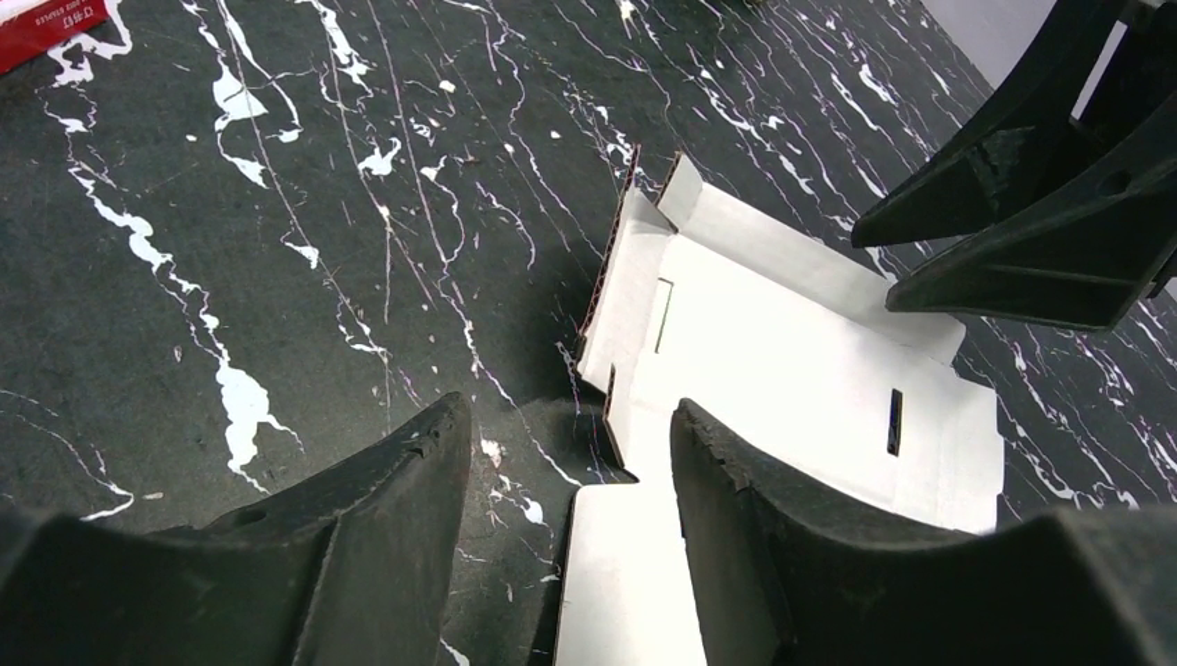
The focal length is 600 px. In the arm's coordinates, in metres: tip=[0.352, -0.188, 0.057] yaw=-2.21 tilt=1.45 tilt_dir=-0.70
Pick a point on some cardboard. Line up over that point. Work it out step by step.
Cardboard: at (737, 322)
Spot straight below the gripper: (505, 464)
Offset right in the image ≈ 0.090 m
Offset up in the image ≈ 0.070 m
Image right, in the arm's axes = (cos(yaw), sin(yaw)) = (cos(-2.21), sin(-2.21)) = (-0.597, -0.803)
Image up, in the arm's axes = (-sin(yaw), cos(yaw)) = (0.803, -0.597)
Move = offset right × image right + offset up × image up = 0.090 × (-0.597, -0.803) + 0.070 × (0.803, -0.597) = (0.002, -0.114) m
New position = tip + move = (0.352, -0.188) + (0.002, -0.114) = (0.354, -0.302) m
Length of the move = √(0.002² + (-0.114)²) = 0.114 m
Lined up before the move (within 0.02 m)? 0.114 ≥ 0.02, so no
